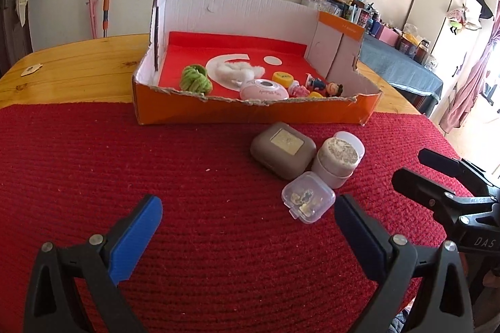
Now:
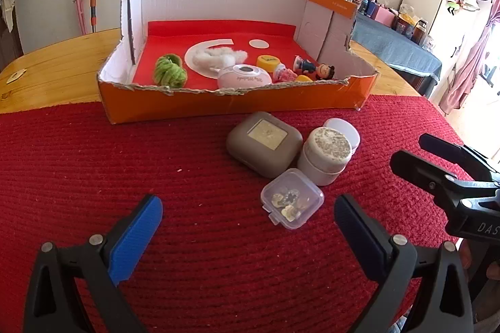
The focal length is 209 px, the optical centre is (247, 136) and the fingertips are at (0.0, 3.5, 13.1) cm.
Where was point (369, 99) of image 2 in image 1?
[372, 116]
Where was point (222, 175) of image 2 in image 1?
[246, 176]
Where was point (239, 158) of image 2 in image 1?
[262, 161]
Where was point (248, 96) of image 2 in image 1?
[271, 107]
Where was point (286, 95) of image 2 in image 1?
[303, 109]
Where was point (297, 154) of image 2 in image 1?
[312, 160]
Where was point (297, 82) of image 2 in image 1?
[314, 97]
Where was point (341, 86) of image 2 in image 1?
[350, 103]
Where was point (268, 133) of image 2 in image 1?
[288, 141]
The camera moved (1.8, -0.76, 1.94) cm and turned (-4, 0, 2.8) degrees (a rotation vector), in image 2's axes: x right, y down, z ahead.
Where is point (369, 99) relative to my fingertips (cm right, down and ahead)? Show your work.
Match in image 1: (372, 116)
Lens distortion: too large to triangulate
Depth by eye ~ 25.8 cm
Right of the camera ~ 17.3 cm
Down from the camera ~ -5.2 cm
Offset = (right, down, depth) - fingertips = (17.3, -5.2, 25.8) - (0.0, 3.5, 13.1) = (17.3, -8.7, 12.7) cm
Would closing now pinch that exact spot? no
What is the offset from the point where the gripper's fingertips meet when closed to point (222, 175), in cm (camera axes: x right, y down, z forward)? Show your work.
Match in image 1: (246, 176)
Lens distortion: small
Corrected for the turn = (246, 176) rotated by (4, 0, -2.8) degrees = (248, 161)
Disparity in x = 248 - 222 = 26 px
Pixels from centre = 248 - 247 = 1 px
Depth = (focal length * move right - pixels from centre * move ahead) / disparity = (209 * 1.8 - 1 * 1.94) / 26 = (376.2 - 1.94) / 26 = 374.26 / 26 = 14.4 cm
Right of the camera = (x - centre x) * depth / focal length = (222 - 247) * 14.4 / 209 = -1.7 cm
Down from the camera = (y - centre y) * depth / focal length = (175 - 136) * 14.4 / 209 = 2.7 cm
Offset = (right, down, depth) - fingertips = (-1.7, 2.7, 14.4) - (0.0, 3.5, 13.1) = (-1.7, -0.8, 1.3) cm
Would closing now pinch that exact spot? no
